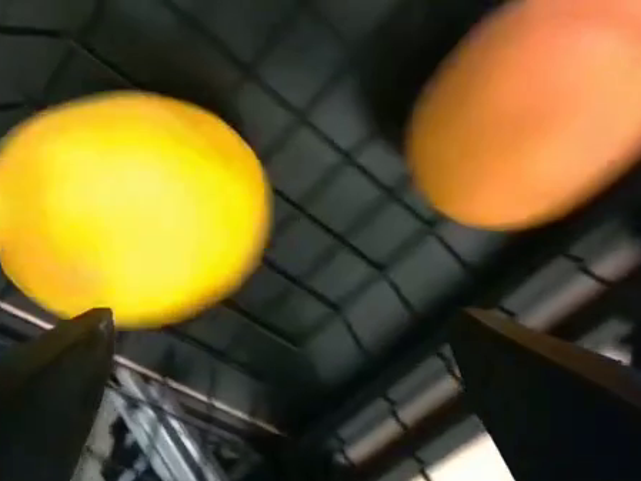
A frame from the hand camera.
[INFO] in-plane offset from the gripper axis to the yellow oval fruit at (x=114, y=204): Left 4.9 cm / up 2.4 cm.
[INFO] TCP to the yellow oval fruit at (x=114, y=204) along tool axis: 2.9 cm.
